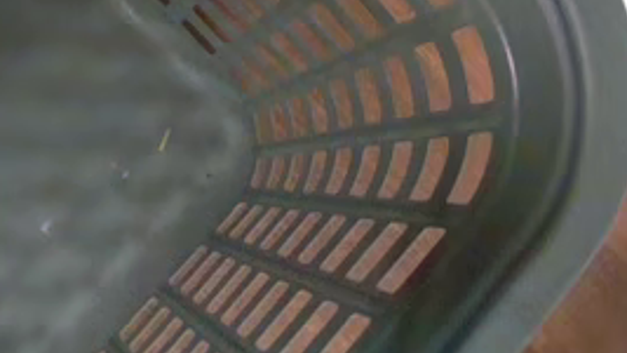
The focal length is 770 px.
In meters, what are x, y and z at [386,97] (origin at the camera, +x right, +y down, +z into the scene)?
(0.029, -0.032, 0.304)

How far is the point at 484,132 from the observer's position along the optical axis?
0.246 m

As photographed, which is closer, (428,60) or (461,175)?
(461,175)

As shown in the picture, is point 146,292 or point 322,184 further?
point 146,292

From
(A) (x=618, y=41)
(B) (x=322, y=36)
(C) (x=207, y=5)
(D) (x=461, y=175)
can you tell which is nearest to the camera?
(A) (x=618, y=41)

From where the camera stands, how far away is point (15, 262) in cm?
40.0

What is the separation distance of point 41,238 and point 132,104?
0.086 metres

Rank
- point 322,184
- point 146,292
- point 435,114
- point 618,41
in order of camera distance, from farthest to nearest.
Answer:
point 146,292
point 322,184
point 435,114
point 618,41

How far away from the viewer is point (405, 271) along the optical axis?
0.798 ft

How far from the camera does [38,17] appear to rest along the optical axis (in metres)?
0.406

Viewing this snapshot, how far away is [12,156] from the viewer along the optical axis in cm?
40.1

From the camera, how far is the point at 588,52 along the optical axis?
21.1cm

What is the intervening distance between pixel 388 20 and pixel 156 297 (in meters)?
0.212

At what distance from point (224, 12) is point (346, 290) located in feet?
0.556

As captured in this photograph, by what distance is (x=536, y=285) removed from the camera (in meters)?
0.205

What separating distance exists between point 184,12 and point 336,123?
0.114 metres

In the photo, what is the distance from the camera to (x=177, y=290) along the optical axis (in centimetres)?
39.1

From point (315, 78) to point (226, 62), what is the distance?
81 millimetres

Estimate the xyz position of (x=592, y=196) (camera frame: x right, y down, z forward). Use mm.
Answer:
(77, 5, 210)

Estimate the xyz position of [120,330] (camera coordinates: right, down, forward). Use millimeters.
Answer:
(-103, 82, 413)

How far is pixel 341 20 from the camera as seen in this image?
300mm

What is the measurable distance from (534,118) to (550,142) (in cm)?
1.0

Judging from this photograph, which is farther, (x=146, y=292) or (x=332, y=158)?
(x=146, y=292)
